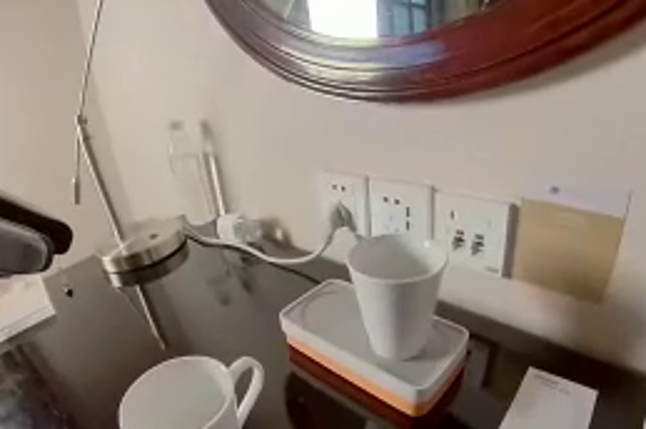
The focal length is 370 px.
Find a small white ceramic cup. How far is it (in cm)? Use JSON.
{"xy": [397, 255], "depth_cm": 34.0}
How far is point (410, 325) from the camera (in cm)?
30.2
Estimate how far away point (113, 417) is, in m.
0.35
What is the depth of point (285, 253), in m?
0.64
